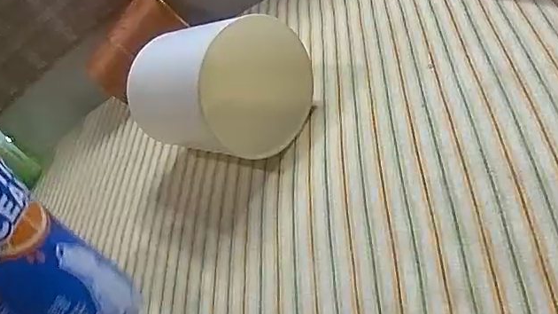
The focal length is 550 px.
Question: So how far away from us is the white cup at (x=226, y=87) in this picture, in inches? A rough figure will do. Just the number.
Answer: 10

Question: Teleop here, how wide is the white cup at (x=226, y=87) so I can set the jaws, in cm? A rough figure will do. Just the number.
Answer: 6

